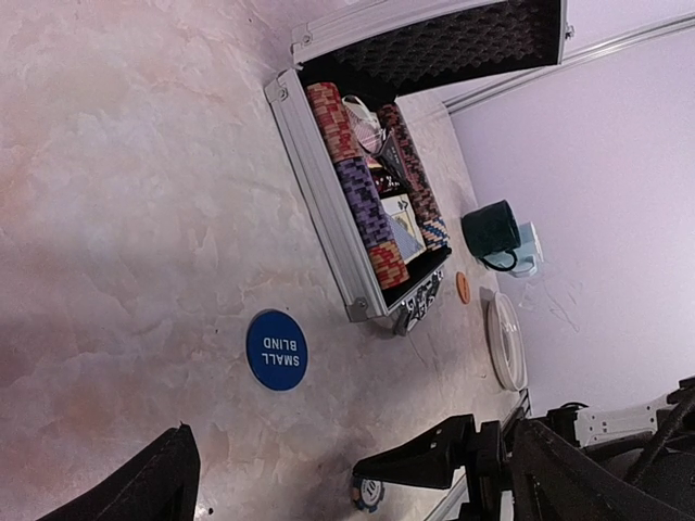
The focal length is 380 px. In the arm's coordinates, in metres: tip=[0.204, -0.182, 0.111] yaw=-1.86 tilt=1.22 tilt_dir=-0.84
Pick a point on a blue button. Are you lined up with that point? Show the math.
Blue button: pixel (276, 342)
Where the gripper would land if lowered vertically: (163, 437)
Error right in the image ≈ 0.067 m
Error up in the image ≈ 0.062 m
Image right, in the arm's axes = (cos(yaw), sin(yaw)) = (cos(-1.86), sin(-1.86)) = (-0.285, -0.958)
Image up, in the arm's axes = (-sin(yaw), cos(yaw)) = (0.958, -0.285)
Move = error right · image right + error up · image up = 0.067 · (-0.285, -0.958) + 0.062 · (0.958, -0.285) = (0.040, -0.082) m
Goal = tip + move = (0.204, -0.182) + (0.040, -0.082) = (0.244, -0.264) m
Distance to move = √(0.040² + (-0.082)²) = 0.091 m
Lined up (within 0.02 m)? 0.091 ≥ 0.02, so no
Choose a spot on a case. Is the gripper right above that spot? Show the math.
Case: pixel (382, 49)
Where the gripper would land if lowered vertically: (163, 437)
Error right in the image ≈ 0.086 m
Error up in the image ≈ 0.313 m
Image right, in the arm's axes = (cos(yaw), sin(yaw)) = (cos(-1.86), sin(-1.86)) = (-0.285, -0.958)
Image up, in the arm's axes = (-sin(yaw), cos(yaw)) = (0.958, -0.285)
Move = error right · image right + error up · image up = 0.086 · (-0.285, -0.958) + 0.313 · (0.958, -0.285) = (0.275, -0.172) m
Goal = tip + move = (0.204, -0.182) + (0.275, -0.172) = (0.479, -0.354) m
Distance to move = √(0.275² + (-0.172)²) = 0.324 m
Lined up (within 0.02 m)? 0.324 ≥ 0.02, so no
